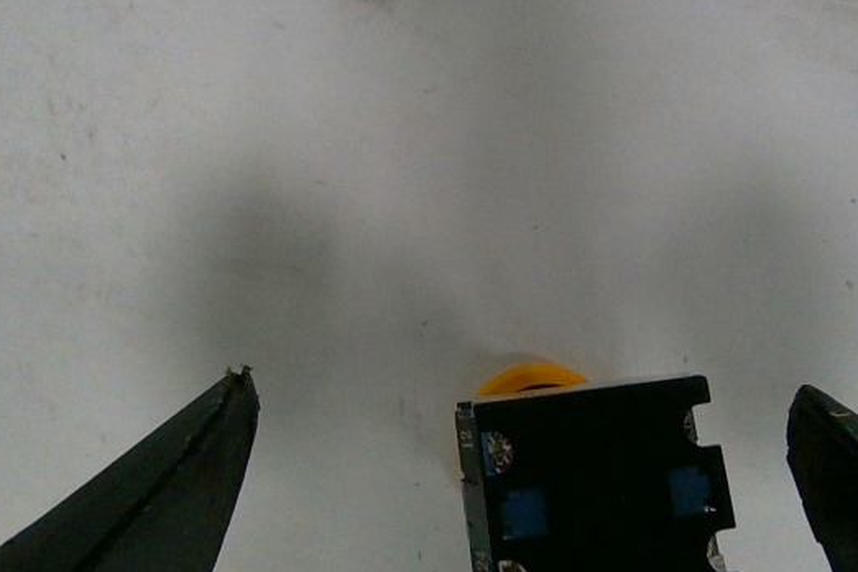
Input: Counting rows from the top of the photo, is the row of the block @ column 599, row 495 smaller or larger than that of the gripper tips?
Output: larger
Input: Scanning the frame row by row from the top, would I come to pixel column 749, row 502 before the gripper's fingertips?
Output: no
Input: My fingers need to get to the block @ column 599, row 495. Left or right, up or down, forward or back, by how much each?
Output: right 1.0 cm, then down 0.4 cm, then back 1.9 cm
